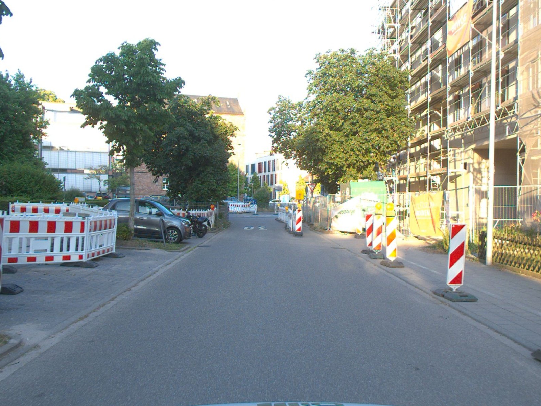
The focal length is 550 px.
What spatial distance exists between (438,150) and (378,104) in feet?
15.6

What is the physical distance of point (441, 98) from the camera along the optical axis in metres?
30.2

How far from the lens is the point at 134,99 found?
18.3 meters

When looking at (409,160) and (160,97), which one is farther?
(409,160)

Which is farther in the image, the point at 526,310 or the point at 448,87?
the point at 448,87

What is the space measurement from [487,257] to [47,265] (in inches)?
441

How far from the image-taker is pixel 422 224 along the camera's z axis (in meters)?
22.9

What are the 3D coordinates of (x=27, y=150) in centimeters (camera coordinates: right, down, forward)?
(-1982, -409, 4451)

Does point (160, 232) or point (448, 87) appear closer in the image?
point (160, 232)

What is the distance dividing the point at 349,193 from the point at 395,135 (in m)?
4.24

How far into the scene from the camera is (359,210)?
26.7 meters

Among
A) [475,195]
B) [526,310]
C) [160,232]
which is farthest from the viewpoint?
[475,195]

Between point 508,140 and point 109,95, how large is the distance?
54.2 feet

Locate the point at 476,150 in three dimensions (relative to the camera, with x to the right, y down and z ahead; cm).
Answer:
(1024, -249, 2707)

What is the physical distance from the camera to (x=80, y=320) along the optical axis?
287 inches

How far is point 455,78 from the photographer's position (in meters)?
29.4

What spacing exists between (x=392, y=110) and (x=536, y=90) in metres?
15.3

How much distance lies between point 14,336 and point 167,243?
41.4 feet

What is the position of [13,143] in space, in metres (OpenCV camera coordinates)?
(-20.00, -4.41, 42.51)

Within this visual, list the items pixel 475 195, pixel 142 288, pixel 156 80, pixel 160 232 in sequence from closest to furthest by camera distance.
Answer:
pixel 142 288 → pixel 156 80 → pixel 160 232 → pixel 475 195

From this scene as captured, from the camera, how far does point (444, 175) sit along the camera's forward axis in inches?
1320

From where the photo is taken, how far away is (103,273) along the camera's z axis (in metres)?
11.7

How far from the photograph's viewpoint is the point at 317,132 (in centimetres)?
3084
